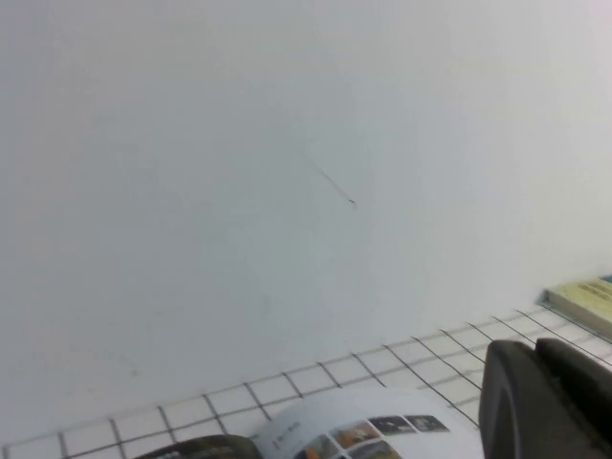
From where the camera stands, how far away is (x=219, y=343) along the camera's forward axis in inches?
25.17

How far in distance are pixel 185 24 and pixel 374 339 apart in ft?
1.458

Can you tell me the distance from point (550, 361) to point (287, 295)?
568mm

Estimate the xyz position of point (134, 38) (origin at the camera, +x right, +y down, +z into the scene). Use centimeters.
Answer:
(-14.4, -17.0, 49.8)

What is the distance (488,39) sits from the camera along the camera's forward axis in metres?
0.683

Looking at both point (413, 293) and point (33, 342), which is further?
point (413, 293)

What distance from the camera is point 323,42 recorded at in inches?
22.97

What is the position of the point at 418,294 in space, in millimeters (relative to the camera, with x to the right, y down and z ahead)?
(153, 75, 762)

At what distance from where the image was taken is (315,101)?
1.965 feet

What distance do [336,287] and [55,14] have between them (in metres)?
0.406

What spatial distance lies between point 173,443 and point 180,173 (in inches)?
10.57

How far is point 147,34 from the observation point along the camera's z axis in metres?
0.503

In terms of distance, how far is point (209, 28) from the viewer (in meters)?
0.526

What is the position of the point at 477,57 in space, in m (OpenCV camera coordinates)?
(0.206, -0.211, 0.684)

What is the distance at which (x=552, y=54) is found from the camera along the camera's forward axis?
29.10 inches

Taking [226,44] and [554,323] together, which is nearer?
[226,44]

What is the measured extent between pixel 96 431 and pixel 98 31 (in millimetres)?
384

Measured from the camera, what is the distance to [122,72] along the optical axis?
50.2 centimetres

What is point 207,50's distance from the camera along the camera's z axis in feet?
1.740

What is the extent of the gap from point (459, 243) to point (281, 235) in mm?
268

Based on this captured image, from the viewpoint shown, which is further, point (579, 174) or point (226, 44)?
point (579, 174)
